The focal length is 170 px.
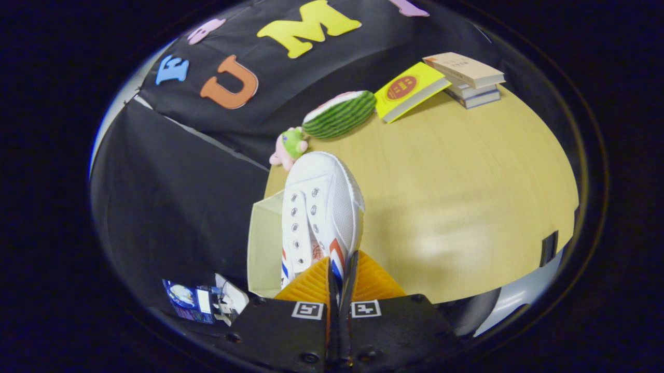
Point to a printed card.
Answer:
(194,300)

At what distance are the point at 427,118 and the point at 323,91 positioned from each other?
0.490m

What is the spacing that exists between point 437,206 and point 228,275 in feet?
4.268

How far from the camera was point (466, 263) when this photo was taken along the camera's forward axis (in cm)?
21.2

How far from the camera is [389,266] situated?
31.2cm

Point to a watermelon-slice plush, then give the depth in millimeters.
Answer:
(340, 114), 489 millimeters

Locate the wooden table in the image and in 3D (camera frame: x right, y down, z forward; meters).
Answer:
(466, 181), at (0.285, -0.017, 0.285)

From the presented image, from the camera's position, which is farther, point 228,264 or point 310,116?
point 228,264

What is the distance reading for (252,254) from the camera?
1.253 feet

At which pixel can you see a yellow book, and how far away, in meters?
[410,90], 0.384 meters

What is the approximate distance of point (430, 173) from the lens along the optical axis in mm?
350

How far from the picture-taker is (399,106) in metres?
0.425

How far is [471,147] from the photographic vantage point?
0.979 feet

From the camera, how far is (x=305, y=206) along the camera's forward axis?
0.153m

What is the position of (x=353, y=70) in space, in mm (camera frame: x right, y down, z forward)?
(72, -581, 538)

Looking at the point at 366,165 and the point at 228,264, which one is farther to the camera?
the point at 228,264

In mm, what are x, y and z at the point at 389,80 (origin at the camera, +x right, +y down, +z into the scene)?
(239, -563, 575)

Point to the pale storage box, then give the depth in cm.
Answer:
(261, 243), 41.6 cm

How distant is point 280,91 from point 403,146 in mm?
620

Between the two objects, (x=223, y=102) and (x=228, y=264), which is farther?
(x=228, y=264)

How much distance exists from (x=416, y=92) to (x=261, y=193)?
1.133 metres

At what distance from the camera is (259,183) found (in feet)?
3.632

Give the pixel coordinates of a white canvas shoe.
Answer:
(321, 207)
